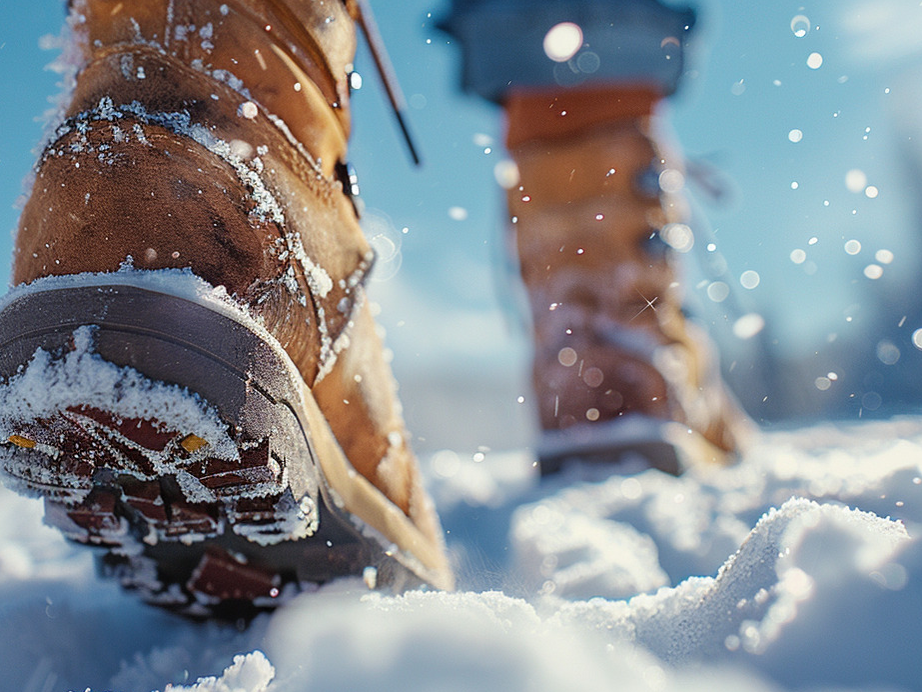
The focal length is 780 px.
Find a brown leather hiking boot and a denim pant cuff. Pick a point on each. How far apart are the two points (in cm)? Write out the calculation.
Brown leather hiking boot: pixel (608, 286), depth ≈ 44.5 cm
Denim pant cuff: pixel (598, 57), depth ≈ 45.4 cm
Gap in the image plane ≈ 13.4 cm
Depth gap = 45.4 - 44.5 = 0.9 cm
Distance = √(gap in the image plane² + depth gap²) = √(13.4² + 0.9²) = 13.4 cm
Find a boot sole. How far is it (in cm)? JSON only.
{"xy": [183, 449], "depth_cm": 17.8}
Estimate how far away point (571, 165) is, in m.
0.461
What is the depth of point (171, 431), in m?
0.175
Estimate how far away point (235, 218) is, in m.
0.202
